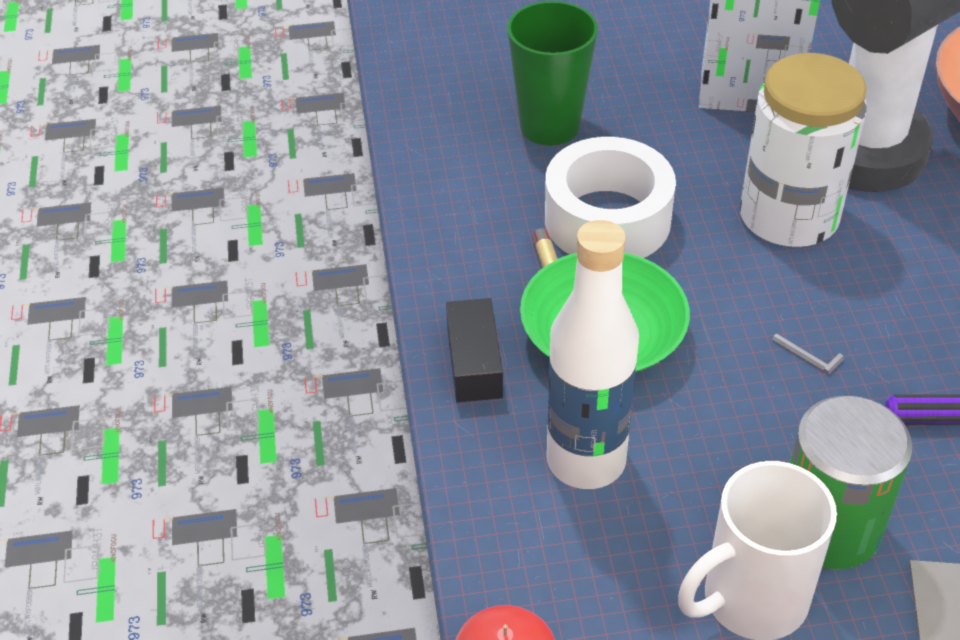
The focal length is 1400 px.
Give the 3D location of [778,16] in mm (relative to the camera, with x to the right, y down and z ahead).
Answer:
(265, -269, 1241)

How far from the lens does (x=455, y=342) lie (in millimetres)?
1088

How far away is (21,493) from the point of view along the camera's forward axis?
1.841 metres

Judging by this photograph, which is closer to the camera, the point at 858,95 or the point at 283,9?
the point at 858,95

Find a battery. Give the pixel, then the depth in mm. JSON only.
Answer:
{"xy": [544, 246], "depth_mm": 1185}

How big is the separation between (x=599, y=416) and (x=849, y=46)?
0.610m

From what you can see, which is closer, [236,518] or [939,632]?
[939,632]

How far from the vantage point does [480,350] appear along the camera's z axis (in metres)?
1.082

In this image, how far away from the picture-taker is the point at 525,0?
1.450 meters

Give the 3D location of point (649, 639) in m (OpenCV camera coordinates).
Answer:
(0.115, 0.217, 0.948)

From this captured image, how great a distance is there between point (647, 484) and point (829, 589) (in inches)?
5.89

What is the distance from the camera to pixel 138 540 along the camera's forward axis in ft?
5.866

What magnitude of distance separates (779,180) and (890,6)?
161 millimetres

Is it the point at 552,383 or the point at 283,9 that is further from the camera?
the point at 283,9

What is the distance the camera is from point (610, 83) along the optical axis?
1355mm

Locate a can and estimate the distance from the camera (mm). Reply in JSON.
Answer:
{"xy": [854, 470], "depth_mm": 905}

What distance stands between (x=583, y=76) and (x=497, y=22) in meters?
0.217

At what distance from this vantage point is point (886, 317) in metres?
1.143

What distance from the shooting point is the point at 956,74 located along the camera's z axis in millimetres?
1320
